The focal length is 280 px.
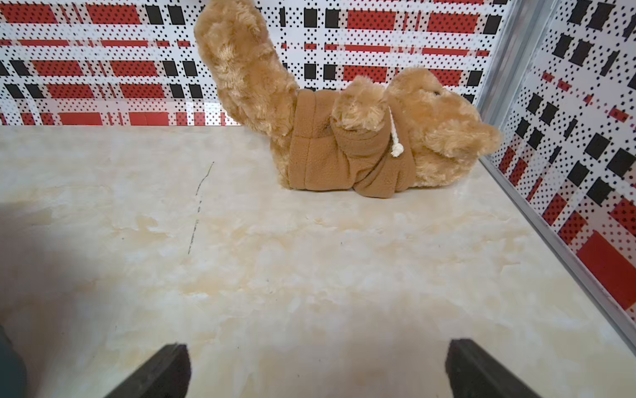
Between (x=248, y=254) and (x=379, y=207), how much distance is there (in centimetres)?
15.8

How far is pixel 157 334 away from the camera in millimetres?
209

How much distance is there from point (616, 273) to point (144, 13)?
0.647 m

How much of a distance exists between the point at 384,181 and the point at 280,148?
0.371 ft

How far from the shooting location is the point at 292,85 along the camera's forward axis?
27.8cm

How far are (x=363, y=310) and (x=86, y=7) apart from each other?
1.704ft

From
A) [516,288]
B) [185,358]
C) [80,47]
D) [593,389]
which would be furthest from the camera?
[80,47]

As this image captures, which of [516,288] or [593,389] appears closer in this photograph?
[593,389]

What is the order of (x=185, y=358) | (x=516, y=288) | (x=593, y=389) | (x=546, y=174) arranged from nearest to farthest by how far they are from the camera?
(x=185, y=358)
(x=593, y=389)
(x=516, y=288)
(x=546, y=174)

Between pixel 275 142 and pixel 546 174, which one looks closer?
pixel 275 142

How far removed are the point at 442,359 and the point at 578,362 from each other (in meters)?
0.101

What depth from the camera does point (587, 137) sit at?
0.326 meters

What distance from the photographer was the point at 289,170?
0.301 meters

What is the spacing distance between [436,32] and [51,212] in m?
0.544

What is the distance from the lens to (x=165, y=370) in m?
0.082

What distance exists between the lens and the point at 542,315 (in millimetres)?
238

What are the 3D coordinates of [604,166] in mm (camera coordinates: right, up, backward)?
(305, 32, -306)

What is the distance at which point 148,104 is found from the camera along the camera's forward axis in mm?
474

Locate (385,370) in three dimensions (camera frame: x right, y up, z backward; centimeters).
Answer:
(4.8, -11.5, -20.0)

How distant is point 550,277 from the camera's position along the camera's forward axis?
0.268 m

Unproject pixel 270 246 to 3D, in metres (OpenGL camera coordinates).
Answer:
(-0.049, -0.045, -0.285)

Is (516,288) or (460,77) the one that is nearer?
(516,288)

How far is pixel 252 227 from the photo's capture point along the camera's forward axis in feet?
0.995
